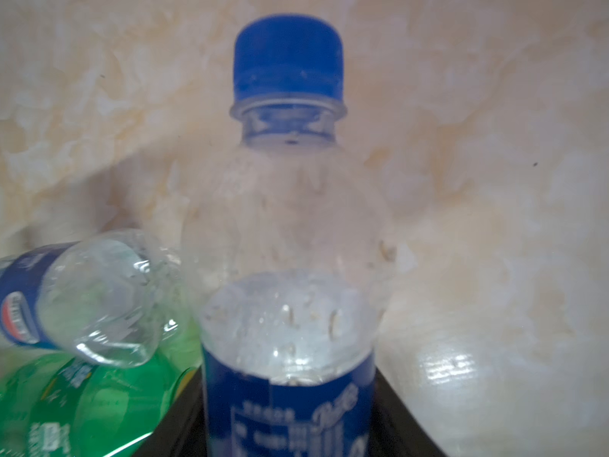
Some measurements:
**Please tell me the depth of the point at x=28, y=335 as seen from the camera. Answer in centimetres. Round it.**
12

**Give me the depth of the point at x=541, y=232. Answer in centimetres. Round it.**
13

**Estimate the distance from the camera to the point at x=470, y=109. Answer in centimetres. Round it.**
13

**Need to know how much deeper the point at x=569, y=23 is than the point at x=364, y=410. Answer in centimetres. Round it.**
5

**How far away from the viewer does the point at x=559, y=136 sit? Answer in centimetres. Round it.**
12

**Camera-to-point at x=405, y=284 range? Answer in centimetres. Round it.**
14

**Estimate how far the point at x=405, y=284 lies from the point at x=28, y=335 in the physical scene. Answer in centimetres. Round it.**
19

